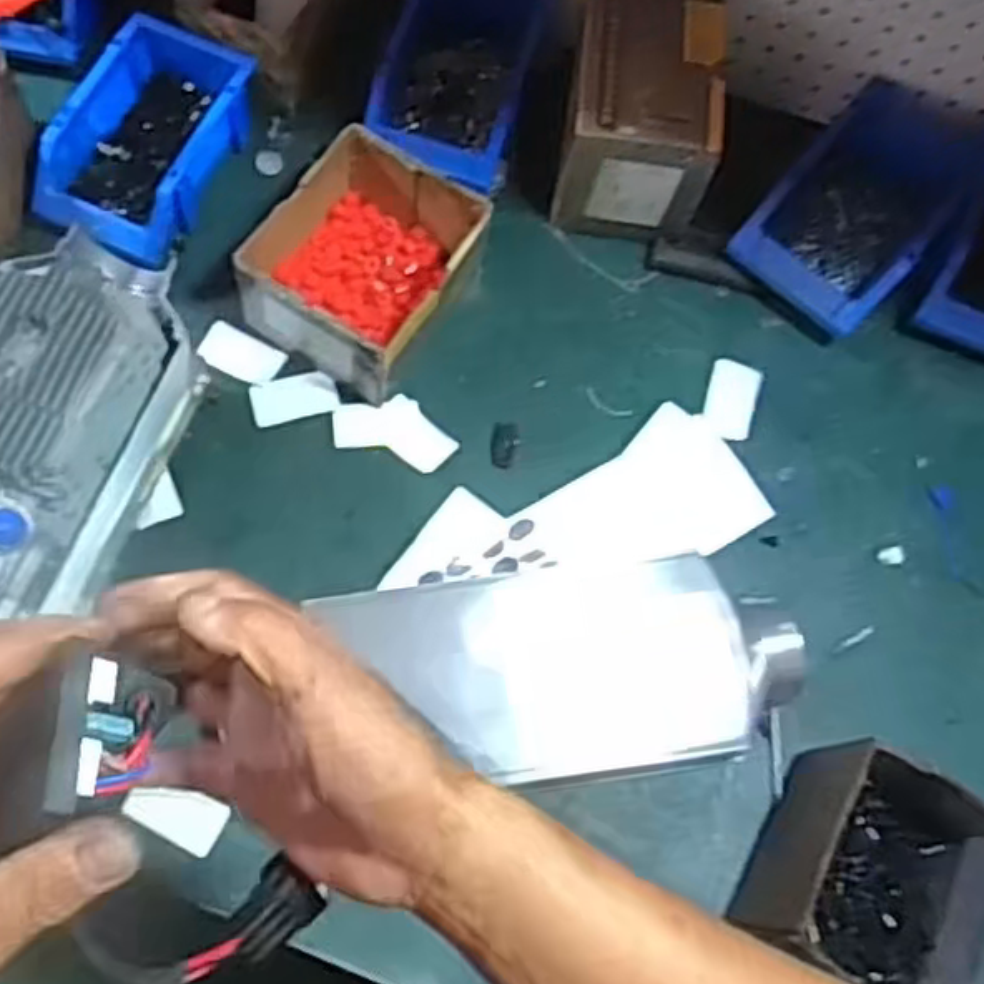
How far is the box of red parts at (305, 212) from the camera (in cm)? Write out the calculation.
Opposite edges: (412, 161), (291, 354)
True size ≈ 17.3 cm
Size in pixels = √((412 - 291)² + (354 - 161)²) = 228 px
Focal length ≈ 1070 px
Distance = focal length · true size / size in pixels = 1070 · 17.3 / 228 = 81.2 cm
